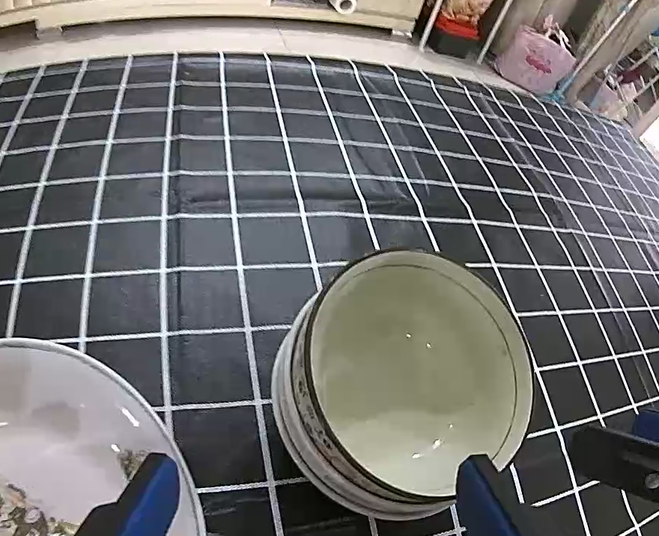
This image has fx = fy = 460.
the spot at [494, 210] depth from viewpoint = 40.9 centimetres
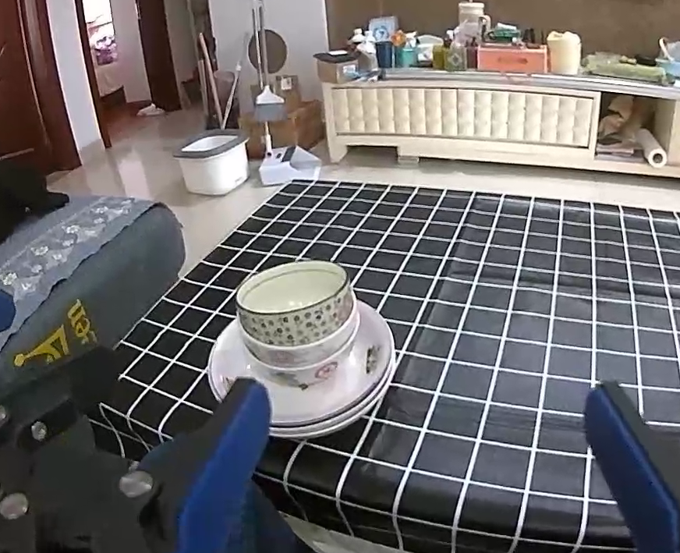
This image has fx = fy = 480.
the spot at [454, 368] depth from viewpoint = 47.3 centimetres
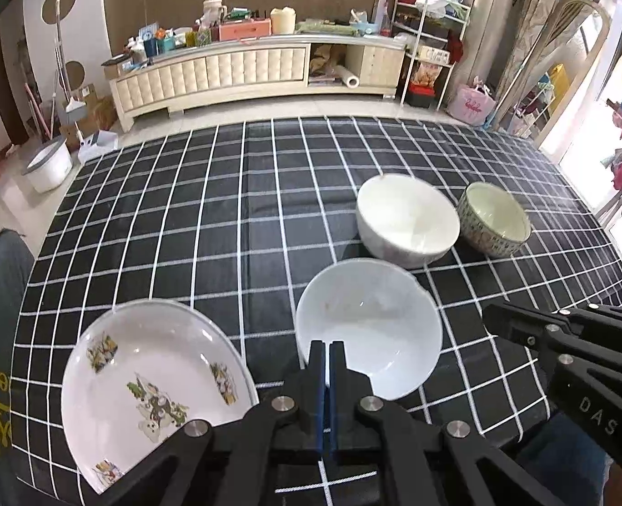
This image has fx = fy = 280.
the spot at [291, 373] depth from viewpoint = 22.5 centimetres
